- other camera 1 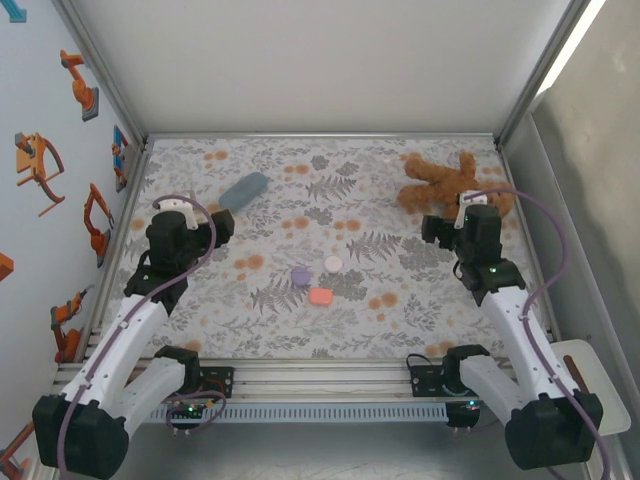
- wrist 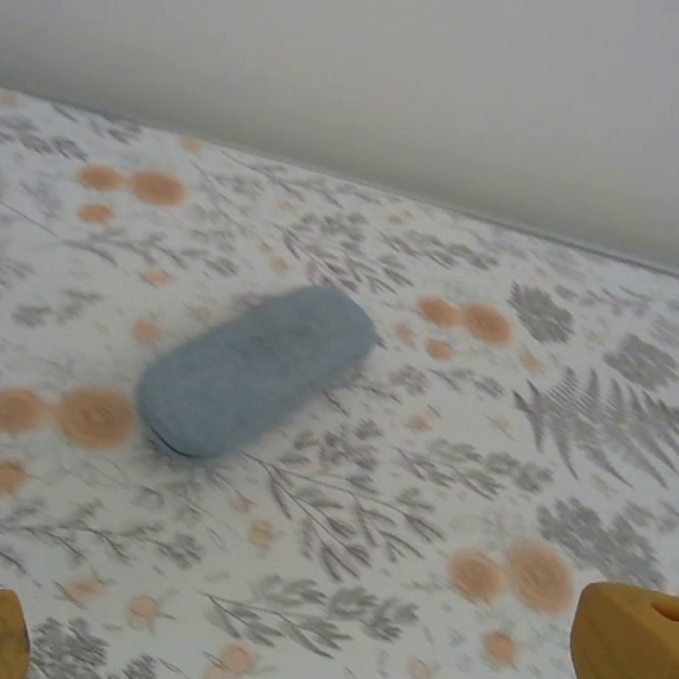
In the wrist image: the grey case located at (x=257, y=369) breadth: 62 millimetres
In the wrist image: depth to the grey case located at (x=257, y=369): 338 millimetres
